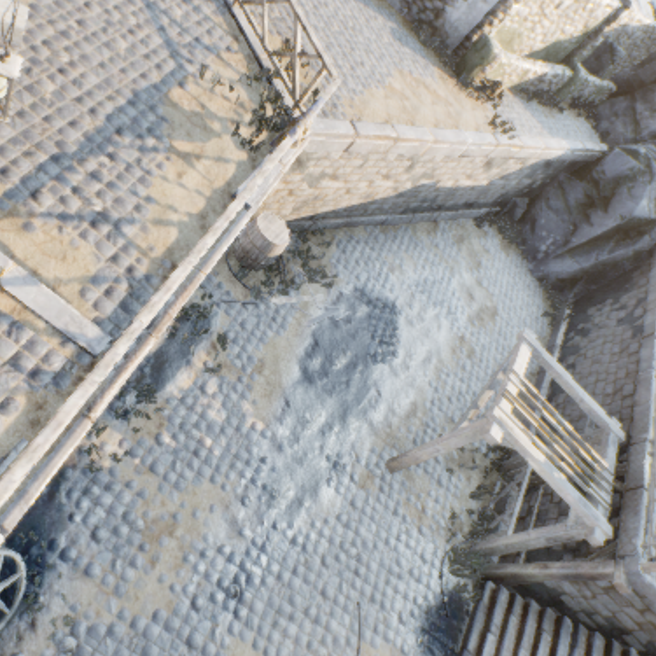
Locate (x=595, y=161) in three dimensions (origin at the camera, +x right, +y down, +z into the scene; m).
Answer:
(9.43, -5.96, 22.34)

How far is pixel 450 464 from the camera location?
14.3 m

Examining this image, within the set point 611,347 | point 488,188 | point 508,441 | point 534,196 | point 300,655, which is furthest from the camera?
point 534,196

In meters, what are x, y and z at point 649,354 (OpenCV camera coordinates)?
(8.25, 0.74, 16.23)

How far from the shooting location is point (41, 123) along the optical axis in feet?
24.3

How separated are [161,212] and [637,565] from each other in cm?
1035

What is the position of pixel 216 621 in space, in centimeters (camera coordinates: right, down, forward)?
(-187, 486, 888)

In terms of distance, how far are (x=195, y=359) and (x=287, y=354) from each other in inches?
94.7

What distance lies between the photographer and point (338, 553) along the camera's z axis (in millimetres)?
11013

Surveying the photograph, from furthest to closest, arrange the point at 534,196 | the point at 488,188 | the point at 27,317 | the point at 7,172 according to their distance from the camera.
the point at 534,196 → the point at 488,188 → the point at 7,172 → the point at 27,317

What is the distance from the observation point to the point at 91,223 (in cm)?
713

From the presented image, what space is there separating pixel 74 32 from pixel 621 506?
13638 mm

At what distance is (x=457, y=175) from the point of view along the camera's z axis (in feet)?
56.8

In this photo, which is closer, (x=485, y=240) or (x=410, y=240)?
(x=410, y=240)

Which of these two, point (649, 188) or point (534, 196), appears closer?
point (649, 188)

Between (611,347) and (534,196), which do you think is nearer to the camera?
(611,347)

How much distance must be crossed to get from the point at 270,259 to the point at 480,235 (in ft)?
34.9

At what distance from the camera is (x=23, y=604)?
23.8 ft

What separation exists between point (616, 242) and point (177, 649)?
64.5 feet

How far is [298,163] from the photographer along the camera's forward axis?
39.6 ft

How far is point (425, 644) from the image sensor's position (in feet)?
37.0

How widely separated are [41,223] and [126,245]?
112 cm

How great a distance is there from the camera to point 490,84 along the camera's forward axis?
18158 mm
